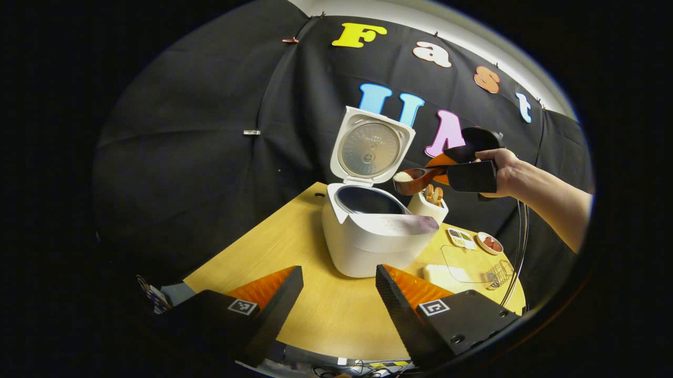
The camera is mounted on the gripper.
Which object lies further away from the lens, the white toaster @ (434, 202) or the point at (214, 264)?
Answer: The white toaster @ (434, 202).
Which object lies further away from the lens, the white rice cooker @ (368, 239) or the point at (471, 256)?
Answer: The point at (471, 256).
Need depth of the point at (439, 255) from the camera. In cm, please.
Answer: Roughly 48.9 cm.
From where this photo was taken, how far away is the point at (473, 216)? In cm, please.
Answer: Roughly 76.2 cm.
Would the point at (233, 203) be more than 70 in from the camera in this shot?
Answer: No.
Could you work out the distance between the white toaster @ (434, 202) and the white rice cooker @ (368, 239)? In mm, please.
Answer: Roughly 425 mm.
